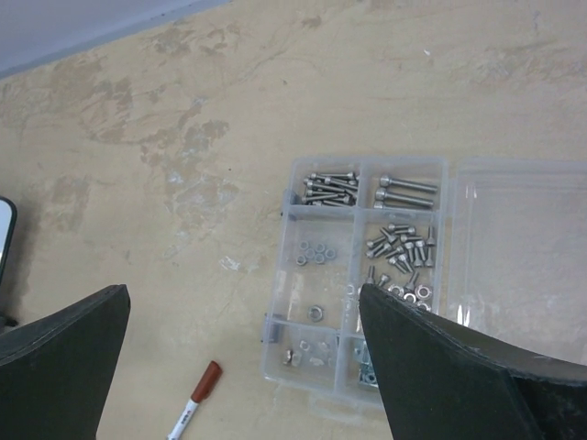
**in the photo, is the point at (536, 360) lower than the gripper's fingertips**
yes

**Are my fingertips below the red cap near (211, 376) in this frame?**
no

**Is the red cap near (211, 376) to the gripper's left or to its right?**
left

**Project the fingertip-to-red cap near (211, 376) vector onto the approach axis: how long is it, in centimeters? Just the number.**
7.5

